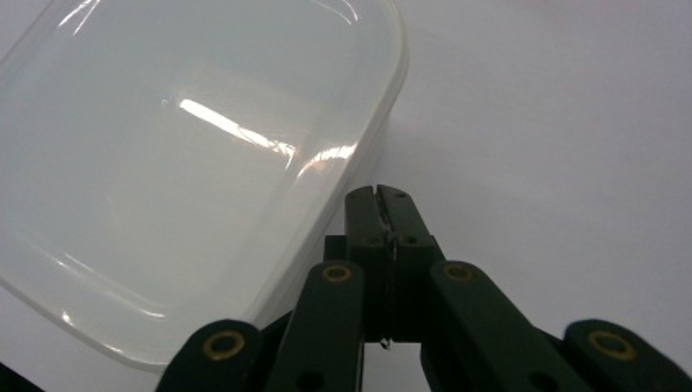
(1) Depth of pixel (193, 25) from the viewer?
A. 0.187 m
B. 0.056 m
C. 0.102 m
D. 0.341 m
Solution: A. 0.187 m
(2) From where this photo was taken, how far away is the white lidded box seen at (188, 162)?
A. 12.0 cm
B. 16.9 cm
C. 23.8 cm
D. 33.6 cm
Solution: B. 16.9 cm
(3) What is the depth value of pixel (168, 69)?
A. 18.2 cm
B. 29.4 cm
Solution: A. 18.2 cm
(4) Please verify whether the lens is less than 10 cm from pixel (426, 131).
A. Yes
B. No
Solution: B. No
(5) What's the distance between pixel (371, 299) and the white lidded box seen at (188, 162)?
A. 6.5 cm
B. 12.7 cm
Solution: B. 12.7 cm
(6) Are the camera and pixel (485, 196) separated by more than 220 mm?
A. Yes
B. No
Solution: B. No
